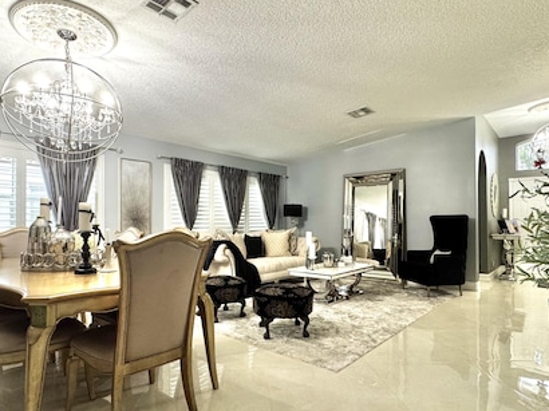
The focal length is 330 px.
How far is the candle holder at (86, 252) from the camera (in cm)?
225.2
